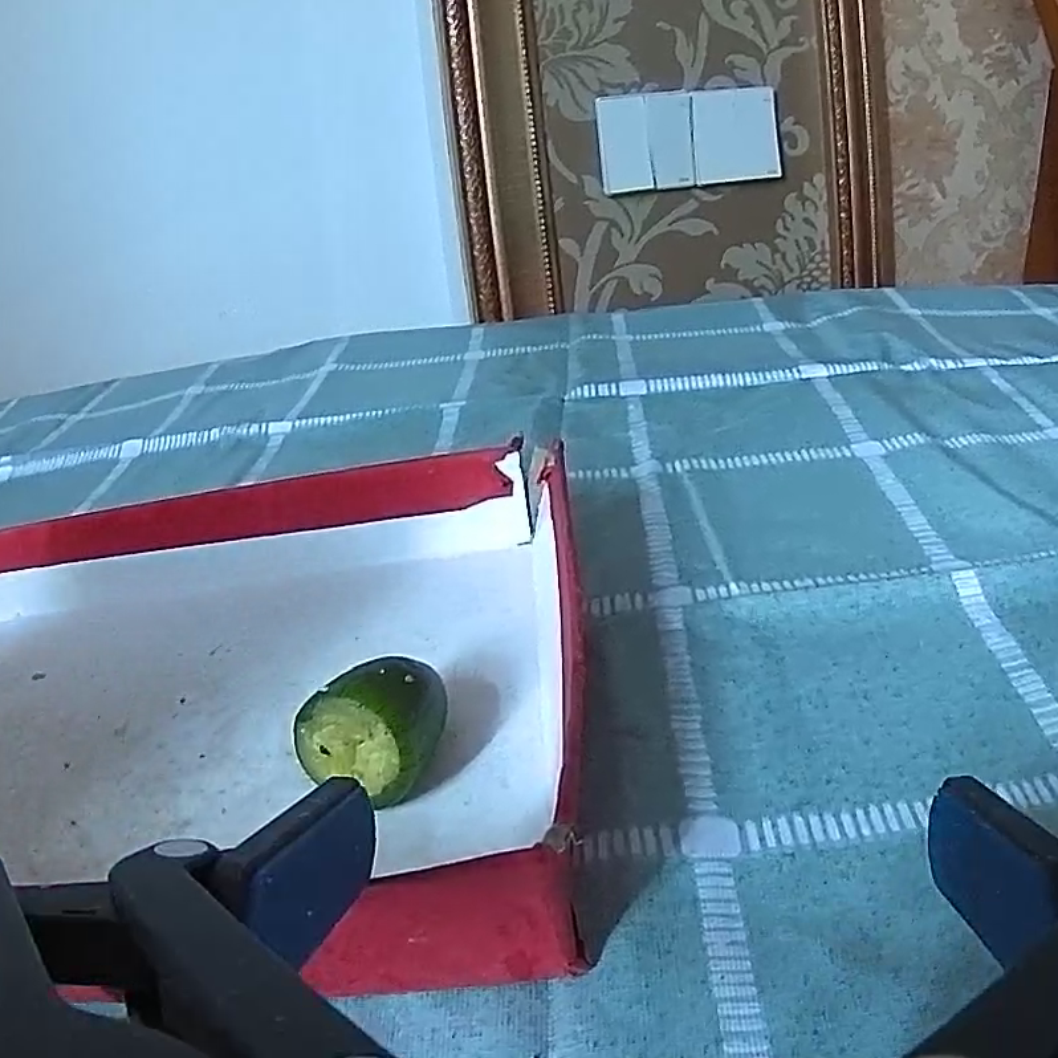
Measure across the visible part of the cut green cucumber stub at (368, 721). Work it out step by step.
True size: about 3.0 cm
Edge pixels: (311, 698), (435, 748)
Size in the image = sqrt((435 - 311)^2 + (748 - 698)^2) = 134 px
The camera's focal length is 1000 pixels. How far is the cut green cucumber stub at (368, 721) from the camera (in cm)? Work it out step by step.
Depth = focal length * true size / size in the image = 1000 * 3.0 / 134 = 22.4 cm
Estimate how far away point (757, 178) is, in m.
0.87
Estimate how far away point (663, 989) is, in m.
0.17
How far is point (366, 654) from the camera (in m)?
0.28
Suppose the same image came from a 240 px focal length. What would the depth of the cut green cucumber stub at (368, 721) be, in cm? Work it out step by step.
Depth = focal length * true size / size in the image = 240 * 3.0 / 134 = 5.4 cm
